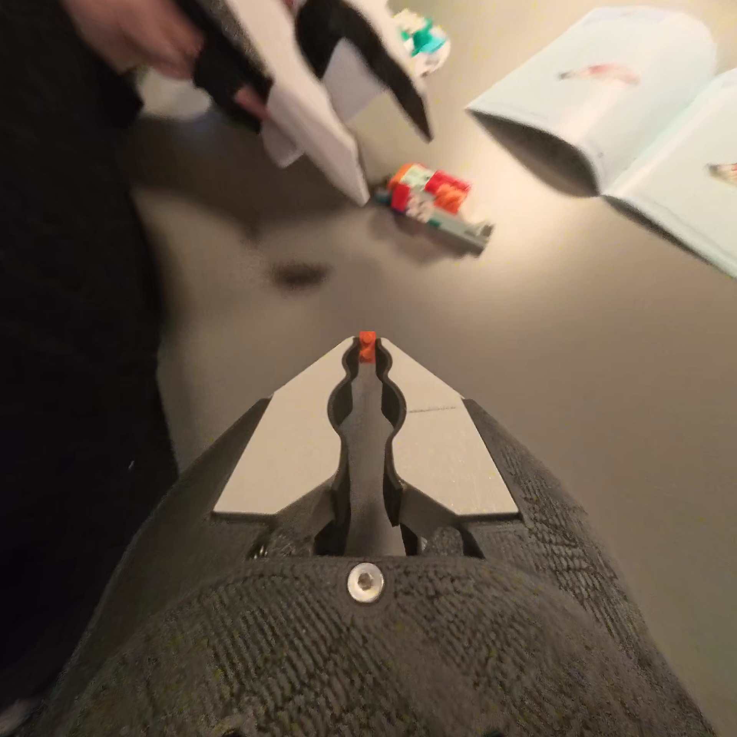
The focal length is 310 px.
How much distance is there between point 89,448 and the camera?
0.128 metres

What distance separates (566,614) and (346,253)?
188mm

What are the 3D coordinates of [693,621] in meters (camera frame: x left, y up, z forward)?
(-0.140, -0.109, 0.133)

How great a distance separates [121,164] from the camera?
21.4 centimetres

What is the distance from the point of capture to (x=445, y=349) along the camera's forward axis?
0.569 feet

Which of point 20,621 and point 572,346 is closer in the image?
point 20,621

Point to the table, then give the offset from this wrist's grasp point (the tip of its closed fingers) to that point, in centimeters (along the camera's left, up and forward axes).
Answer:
[518,339], offset (-8.6, 0.3, 2.3)

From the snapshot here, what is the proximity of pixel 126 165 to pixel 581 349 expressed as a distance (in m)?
0.318

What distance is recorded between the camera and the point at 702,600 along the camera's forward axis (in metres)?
0.136

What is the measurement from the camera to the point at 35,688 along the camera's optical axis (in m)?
0.157

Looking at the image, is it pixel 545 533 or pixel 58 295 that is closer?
pixel 545 533

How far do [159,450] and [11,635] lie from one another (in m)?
0.080

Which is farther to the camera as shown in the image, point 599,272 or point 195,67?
point 599,272

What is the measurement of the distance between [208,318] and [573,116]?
275 mm

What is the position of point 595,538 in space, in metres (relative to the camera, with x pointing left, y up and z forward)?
(-0.106, -0.079, 0.144)

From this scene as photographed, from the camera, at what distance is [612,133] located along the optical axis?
0.210m

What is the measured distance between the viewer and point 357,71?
0.186 metres

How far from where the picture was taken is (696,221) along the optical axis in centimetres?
20.1
